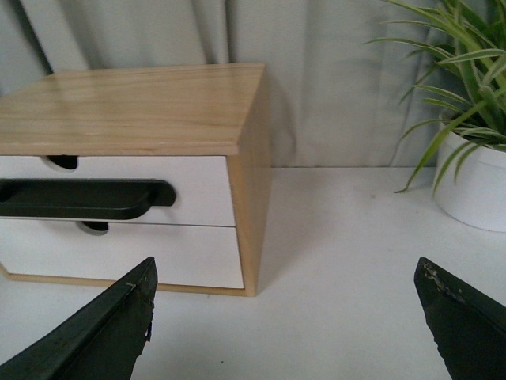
distance gripper fingertips→the handle at (116,199) in meters? Round it. -> ~0.22 m
